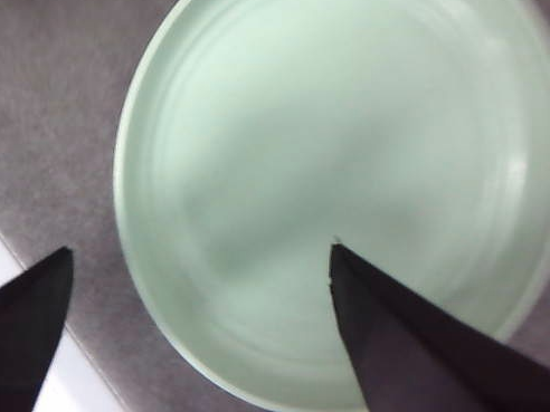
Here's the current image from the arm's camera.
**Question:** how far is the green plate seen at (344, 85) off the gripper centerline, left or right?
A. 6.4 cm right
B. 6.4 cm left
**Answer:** A.

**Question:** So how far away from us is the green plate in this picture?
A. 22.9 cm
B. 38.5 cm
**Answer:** A.

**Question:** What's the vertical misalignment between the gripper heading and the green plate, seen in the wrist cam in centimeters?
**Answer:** 1.4 cm up

